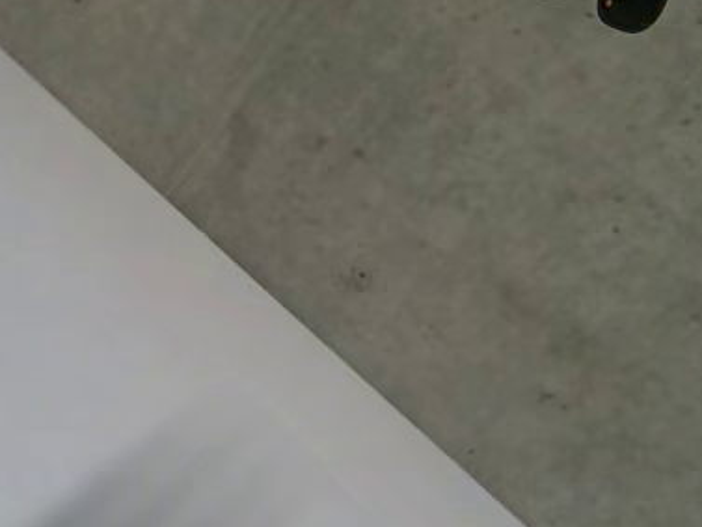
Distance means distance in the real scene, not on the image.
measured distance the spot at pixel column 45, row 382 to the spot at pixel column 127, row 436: 6cm.
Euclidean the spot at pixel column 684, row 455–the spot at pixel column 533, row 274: 20cm.
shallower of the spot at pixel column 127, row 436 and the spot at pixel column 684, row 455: The spot at pixel column 127, row 436.
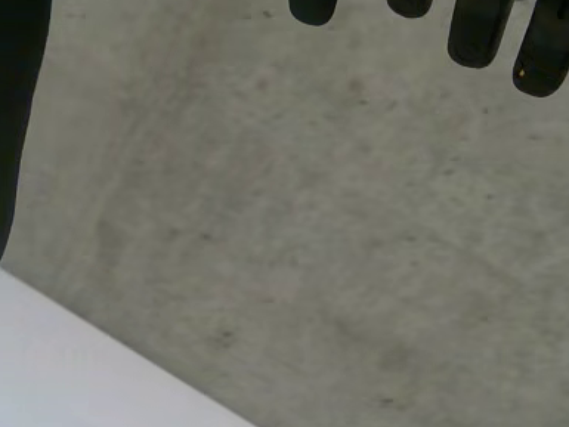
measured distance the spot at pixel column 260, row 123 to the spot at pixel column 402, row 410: 37cm.
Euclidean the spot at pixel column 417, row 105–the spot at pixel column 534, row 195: 16cm.
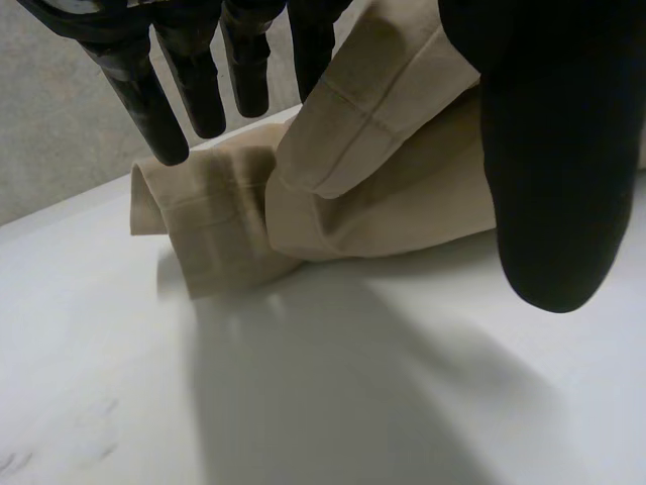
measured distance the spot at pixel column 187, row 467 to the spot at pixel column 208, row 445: 1cm.
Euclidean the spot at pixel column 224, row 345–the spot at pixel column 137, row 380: 4cm.
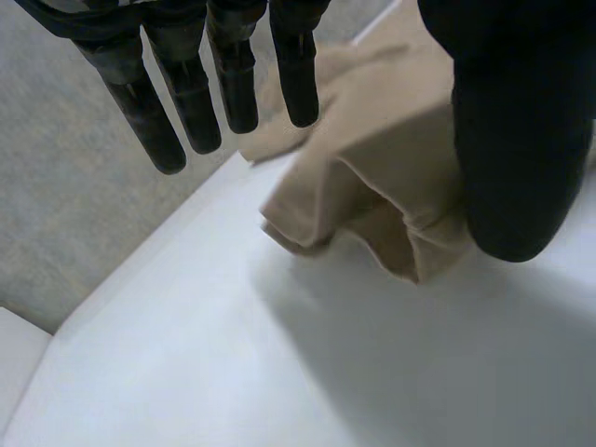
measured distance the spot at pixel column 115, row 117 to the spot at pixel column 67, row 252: 24cm.
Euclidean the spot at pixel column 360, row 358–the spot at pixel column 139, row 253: 52cm.
